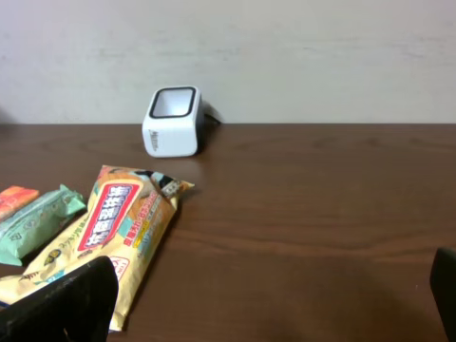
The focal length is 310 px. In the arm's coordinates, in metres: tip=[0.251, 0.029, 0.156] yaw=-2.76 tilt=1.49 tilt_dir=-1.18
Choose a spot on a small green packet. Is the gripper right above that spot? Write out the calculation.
Small green packet: at (18, 236)
Where the gripper would land: below the image
Offset right in the image ≈ -0.271 m
Offset up in the image ≈ 0.178 m
Image right, in the arm's axes = (cos(yaw), sin(yaw)) = (cos(-2.76), sin(-2.76)) = (-0.928, -0.372)
Image up, in the arm's axes = (-sin(yaw), cos(yaw)) = (0.372, -0.928)
Move = offset right × image right + offset up × image up = -0.271 × (-0.928, -0.372) + 0.178 × (0.372, -0.928) = (0.318, -0.064) m
Goal = tip + move = (0.251, 0.029) + (0.318, -0.064) = (0.569, -0.035) m
Distance to move = √(0.318² + (-0.064)²) = 0.324 m
Lined up (within 0.02 m)? 0.324 ≥ 0.02, so no
